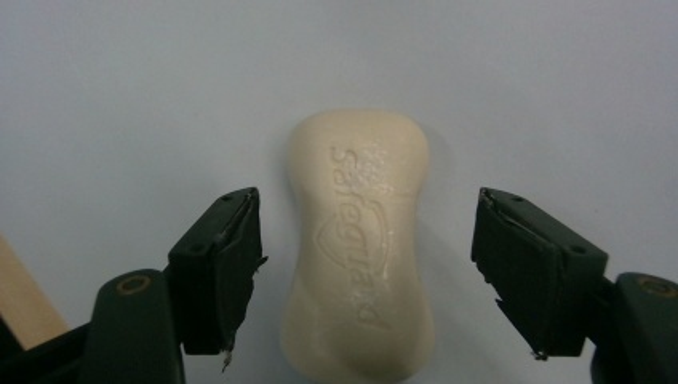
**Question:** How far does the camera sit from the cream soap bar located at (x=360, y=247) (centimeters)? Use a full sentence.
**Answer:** In camera coordinates, the cream soap bar located at (x=360, y=247) has a depth of 10.7 cm.

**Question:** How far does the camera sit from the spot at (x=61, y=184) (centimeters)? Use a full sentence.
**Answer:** In camera coordinates, the spot at (x=61, y=184) has a depth of 14.5 cm.

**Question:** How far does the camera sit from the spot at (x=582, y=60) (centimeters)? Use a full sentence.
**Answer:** In camera coordinates, the spot at (x=582, y=60) has a depth of 14.8 cm.

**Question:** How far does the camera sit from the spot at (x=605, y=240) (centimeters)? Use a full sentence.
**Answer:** In camera coordinates, the spot at (x=605, y=240) has a depth of 13.6 cm.

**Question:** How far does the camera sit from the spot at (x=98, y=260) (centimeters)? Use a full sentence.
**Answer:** In camera coordinates, the spot at (x=98, y=260) has a depth of 13.9 cm.

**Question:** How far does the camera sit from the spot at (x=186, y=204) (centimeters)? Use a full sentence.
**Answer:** In camera coordinates, the spot at (x=186, y=204) has a depth of 14.3 cm.

